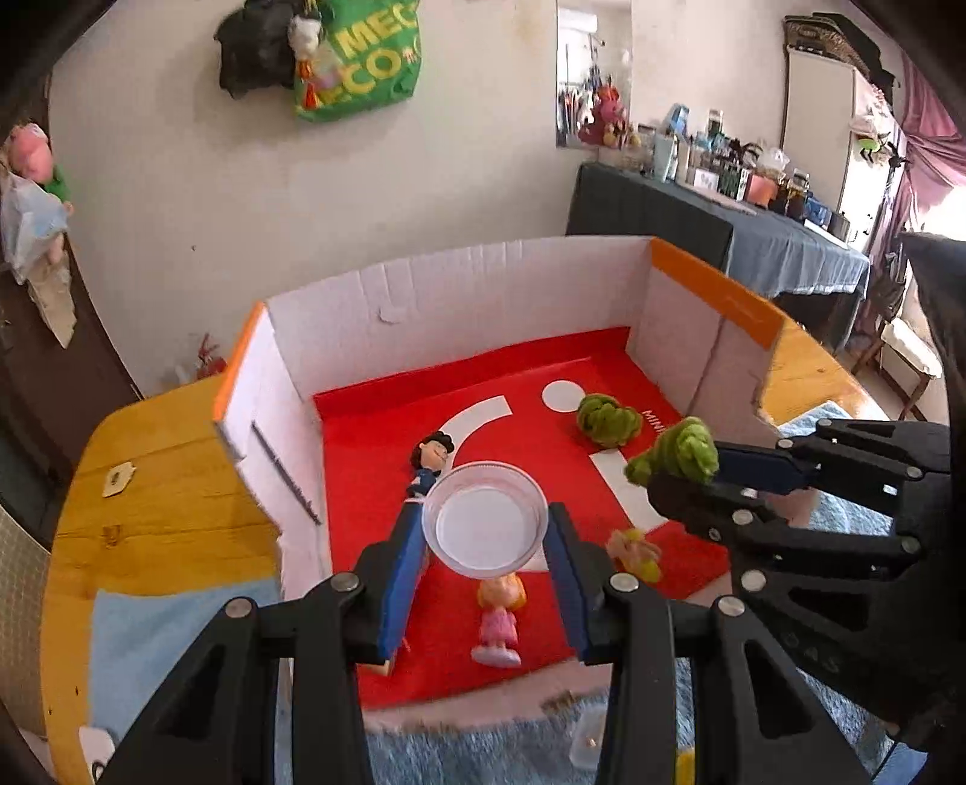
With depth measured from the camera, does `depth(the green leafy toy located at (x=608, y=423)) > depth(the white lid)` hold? Yes.
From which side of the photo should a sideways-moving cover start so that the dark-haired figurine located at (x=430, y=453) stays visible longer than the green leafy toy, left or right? Right.
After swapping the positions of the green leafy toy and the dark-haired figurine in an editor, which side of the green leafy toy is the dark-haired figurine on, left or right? Right.
